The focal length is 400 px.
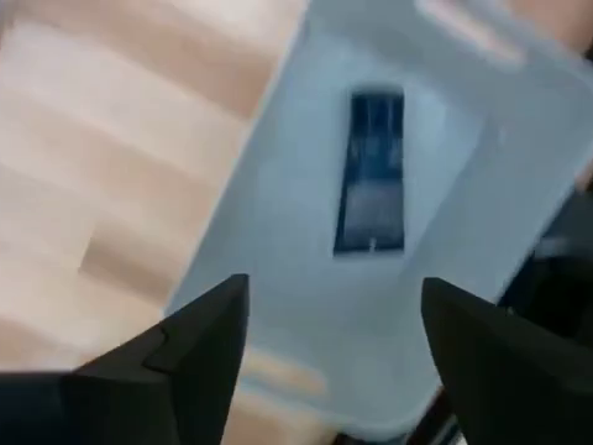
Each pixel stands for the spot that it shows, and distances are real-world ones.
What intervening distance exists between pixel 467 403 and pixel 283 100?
0.19 meters

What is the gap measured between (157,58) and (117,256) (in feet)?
0.40

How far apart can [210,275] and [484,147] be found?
186 millimetres

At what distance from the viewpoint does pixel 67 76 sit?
21.9cm

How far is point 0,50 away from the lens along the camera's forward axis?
21.3 centimetres

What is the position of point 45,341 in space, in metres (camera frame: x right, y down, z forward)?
(-0.165, 0.078, 0.260)

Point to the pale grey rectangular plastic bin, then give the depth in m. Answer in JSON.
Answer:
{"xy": [521, 111], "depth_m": 0.201}

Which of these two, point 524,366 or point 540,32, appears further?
point 540,32

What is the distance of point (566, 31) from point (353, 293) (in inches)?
8.00

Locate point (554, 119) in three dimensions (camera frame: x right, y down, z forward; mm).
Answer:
(116, -46, 178)

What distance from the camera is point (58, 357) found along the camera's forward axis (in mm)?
265

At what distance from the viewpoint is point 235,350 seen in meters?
0.09

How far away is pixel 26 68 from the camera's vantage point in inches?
8.52

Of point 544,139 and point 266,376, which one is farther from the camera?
point 266,376

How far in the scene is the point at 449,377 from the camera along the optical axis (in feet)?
0.29

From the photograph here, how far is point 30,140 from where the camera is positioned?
227 millimetres

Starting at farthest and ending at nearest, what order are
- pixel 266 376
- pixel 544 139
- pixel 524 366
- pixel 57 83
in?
pixel 266 376, pixel 57 83, pixel 544 139, pixel 524 366

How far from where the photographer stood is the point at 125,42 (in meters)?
0.22
